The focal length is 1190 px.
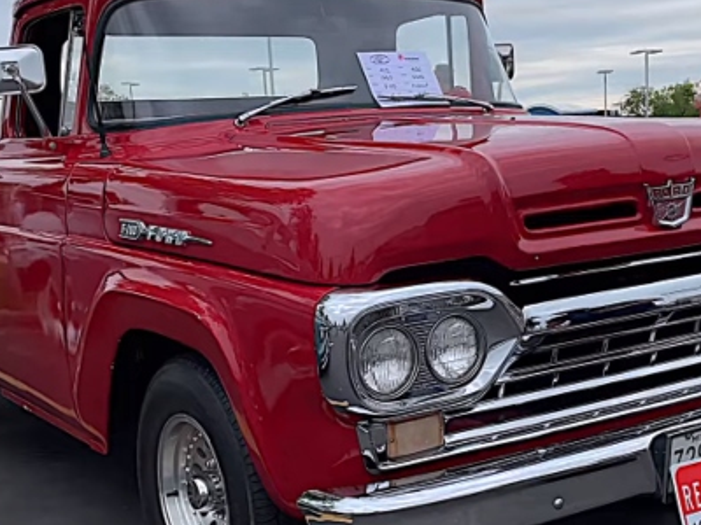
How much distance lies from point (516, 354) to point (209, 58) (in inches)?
71.6

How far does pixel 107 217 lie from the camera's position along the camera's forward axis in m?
3.69

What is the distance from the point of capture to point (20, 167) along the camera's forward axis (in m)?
4.51

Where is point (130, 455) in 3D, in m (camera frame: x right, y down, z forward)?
(-0.96, 0.85, 5.18)

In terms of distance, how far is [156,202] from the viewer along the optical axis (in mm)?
3398

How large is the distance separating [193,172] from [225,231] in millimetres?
335

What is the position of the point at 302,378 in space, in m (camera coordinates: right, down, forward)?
(-0.11, 0.27, 2.75)

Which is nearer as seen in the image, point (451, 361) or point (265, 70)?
point (451, 361)

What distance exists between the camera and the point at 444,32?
4619 millimetres

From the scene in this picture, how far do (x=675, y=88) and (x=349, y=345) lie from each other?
65946 millimetres

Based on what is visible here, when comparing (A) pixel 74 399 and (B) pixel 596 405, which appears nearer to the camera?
(B) pixel 596 405

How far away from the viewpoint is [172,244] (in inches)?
130

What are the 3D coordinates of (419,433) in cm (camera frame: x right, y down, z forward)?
(16, 40, 278)

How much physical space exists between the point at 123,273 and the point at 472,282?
47.6 inches

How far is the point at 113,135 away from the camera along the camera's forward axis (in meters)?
4.04

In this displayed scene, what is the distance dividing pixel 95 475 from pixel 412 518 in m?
2.67

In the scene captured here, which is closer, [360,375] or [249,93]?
[360,375]

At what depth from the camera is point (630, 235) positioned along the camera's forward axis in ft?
9.87

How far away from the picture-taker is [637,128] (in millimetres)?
3211

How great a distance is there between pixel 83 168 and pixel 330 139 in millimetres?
913

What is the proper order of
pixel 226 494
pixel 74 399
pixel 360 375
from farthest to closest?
pixel 74 399 > pixel 226 494 > pixel 360 375

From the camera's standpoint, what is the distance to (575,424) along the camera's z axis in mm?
2985

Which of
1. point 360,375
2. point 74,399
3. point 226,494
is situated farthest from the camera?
point 74,399
